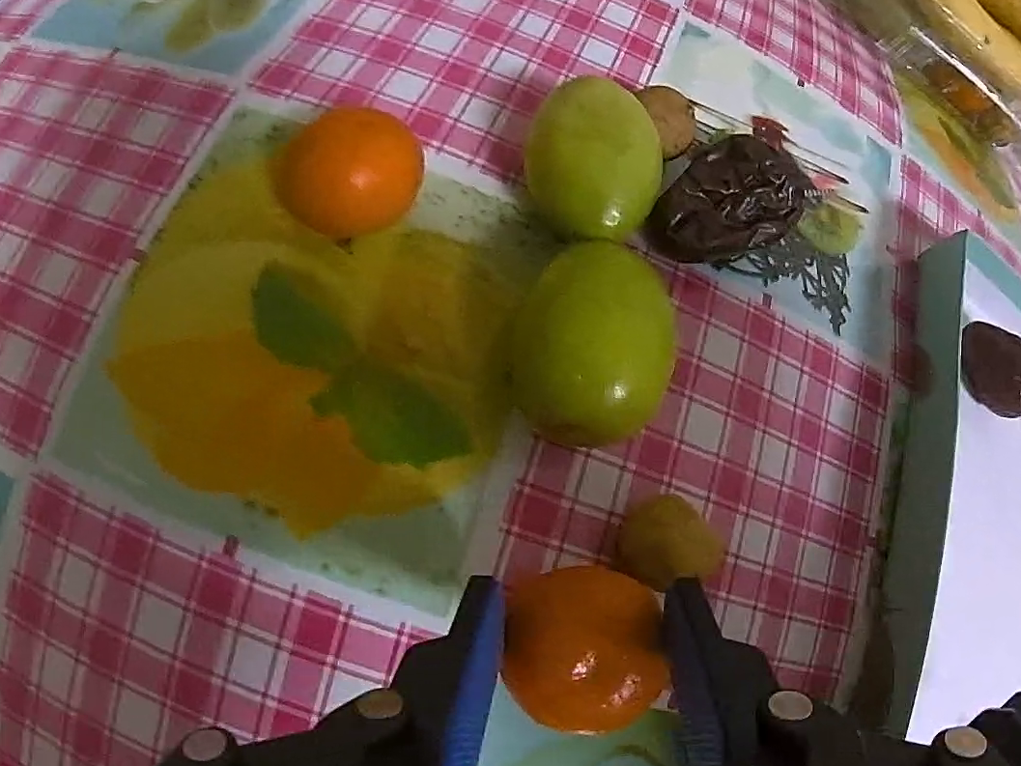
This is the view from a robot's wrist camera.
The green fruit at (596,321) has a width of 4 centimeters.
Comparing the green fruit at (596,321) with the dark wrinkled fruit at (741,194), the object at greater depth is the dark wrinkled fruit.
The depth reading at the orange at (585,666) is 11 centimeters.
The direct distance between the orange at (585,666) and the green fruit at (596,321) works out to 7 centimeters.
